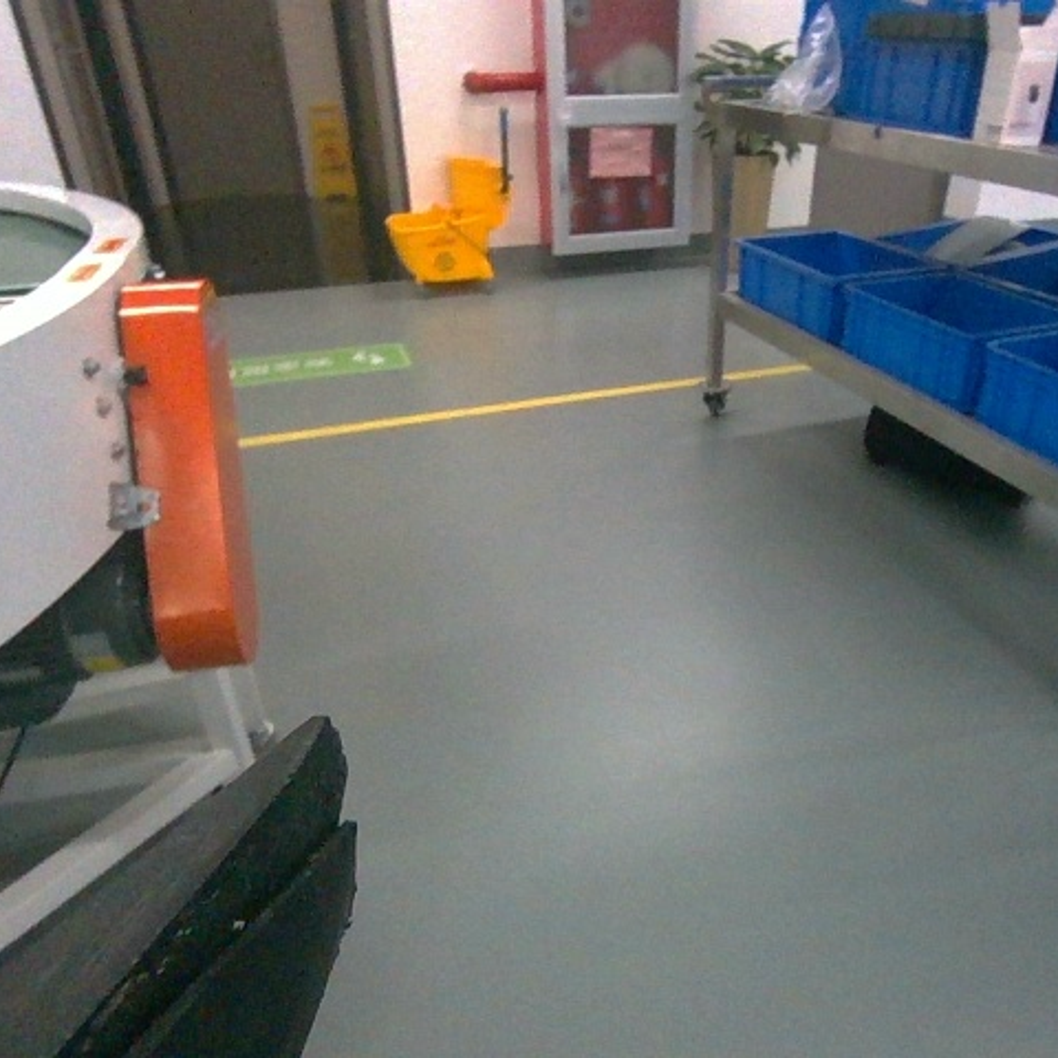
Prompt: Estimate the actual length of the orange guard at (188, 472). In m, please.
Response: My estimate is 0.434 meters.

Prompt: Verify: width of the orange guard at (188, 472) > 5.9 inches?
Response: No

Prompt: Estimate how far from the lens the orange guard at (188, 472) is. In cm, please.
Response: 99.2 centimeters from the camera.

